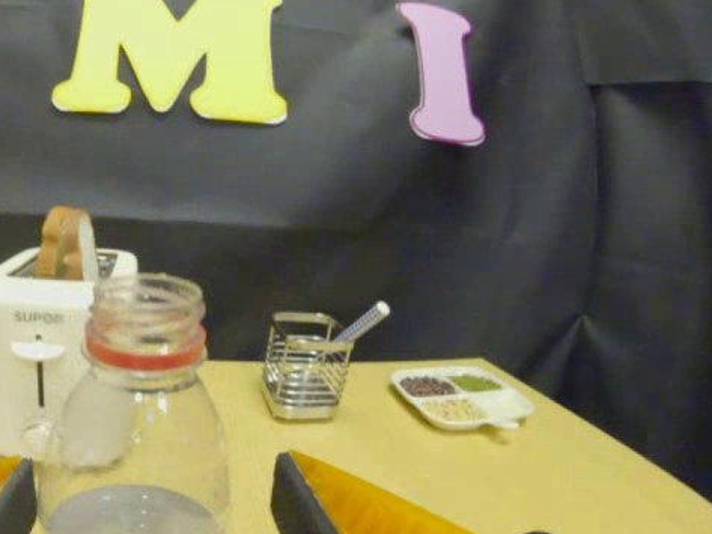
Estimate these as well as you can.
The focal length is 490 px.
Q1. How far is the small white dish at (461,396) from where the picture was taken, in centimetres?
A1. Close to 54.8 cm.

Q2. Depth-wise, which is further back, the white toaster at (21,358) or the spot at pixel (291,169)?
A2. Farther: the spot at pixel (291,169)

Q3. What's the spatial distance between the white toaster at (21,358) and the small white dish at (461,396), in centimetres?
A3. They're about 45.6 cm apart.

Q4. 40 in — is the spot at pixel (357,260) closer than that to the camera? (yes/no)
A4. Yes

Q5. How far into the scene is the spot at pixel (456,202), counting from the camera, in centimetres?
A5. Looks like 85.8 cm.

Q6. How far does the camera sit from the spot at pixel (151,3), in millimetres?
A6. Maybe 611 mm.

